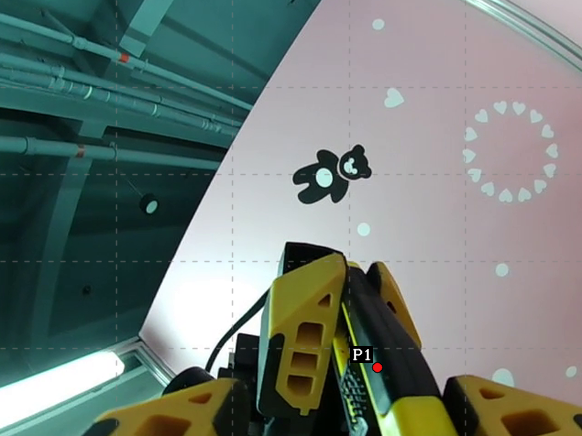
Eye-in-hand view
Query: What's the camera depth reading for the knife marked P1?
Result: 3.5 inches
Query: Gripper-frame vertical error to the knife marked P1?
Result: Up: 0.3 inches
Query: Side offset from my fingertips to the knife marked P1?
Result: Right: 0.3 inches
